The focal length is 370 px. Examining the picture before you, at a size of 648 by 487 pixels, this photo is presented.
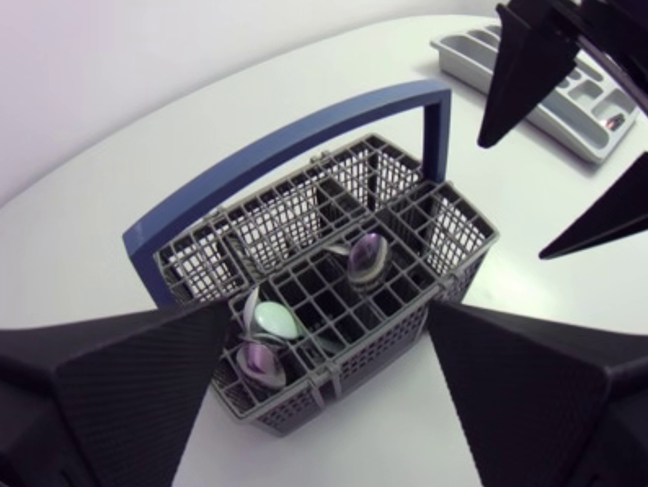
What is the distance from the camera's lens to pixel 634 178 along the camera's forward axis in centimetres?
9.8

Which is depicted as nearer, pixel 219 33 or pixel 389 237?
pixel 389 237

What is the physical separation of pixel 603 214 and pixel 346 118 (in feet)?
0.419

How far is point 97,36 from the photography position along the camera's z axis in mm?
451

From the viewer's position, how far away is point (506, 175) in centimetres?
44.0

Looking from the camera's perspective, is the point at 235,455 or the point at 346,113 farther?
the point at 235,455

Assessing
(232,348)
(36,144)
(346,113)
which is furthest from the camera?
(36,144)

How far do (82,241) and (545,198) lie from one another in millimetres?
620

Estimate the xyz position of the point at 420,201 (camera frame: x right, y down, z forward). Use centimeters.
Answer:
(7.2, -3.1, 27.0)

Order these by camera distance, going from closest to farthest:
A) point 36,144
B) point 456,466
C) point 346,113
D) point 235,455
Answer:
point 346,113, point 456,466, point 235,455, point 36,144

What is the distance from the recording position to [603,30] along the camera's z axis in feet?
0.312

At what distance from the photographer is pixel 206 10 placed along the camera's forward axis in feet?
1.767

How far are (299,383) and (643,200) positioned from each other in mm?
189

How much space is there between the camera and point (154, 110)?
61.2 centimetres

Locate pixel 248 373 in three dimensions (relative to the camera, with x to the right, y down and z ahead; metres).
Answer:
(-0.042, 0.073, 0.194)

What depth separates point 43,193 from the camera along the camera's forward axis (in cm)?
49.8

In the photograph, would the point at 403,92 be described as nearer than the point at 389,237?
Yes

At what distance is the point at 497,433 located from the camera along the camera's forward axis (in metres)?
0.069

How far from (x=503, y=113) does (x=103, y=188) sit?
53.4 centimetres

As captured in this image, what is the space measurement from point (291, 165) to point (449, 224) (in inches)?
10.42

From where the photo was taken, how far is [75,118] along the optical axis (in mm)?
518

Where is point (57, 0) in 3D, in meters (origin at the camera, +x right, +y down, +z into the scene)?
(-0.413, -0.358, 0.362)

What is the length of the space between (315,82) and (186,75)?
9.70 inches
